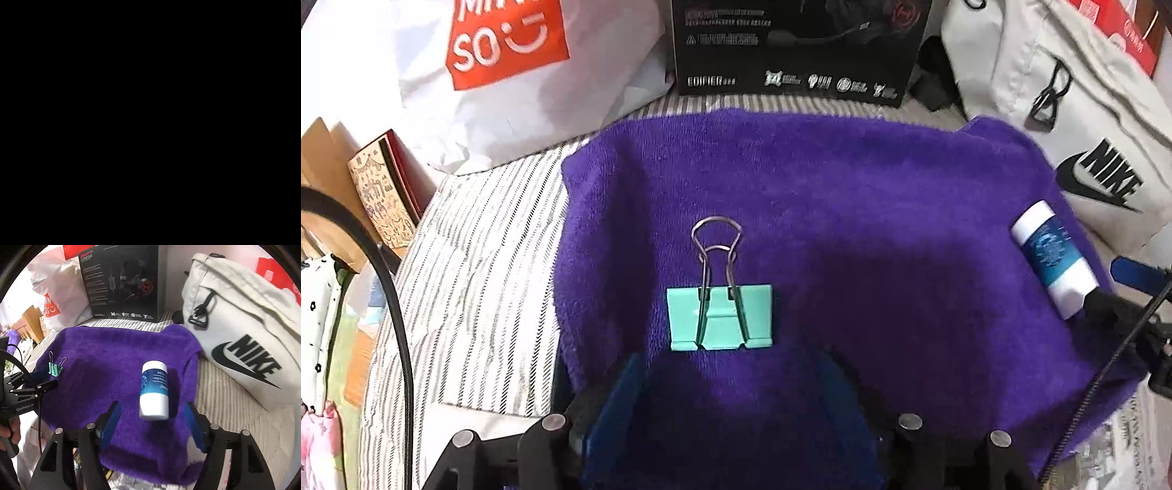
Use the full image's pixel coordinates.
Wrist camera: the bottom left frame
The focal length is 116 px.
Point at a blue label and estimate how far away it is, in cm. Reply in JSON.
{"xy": [154, 390], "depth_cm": 13.4}
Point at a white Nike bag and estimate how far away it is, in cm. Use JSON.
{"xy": [244, 339], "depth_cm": 12.1}
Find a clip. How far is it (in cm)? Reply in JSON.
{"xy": [55, 369], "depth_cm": 17.8}
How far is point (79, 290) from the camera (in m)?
0.21
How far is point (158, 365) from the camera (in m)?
0.15
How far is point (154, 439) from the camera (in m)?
0.13
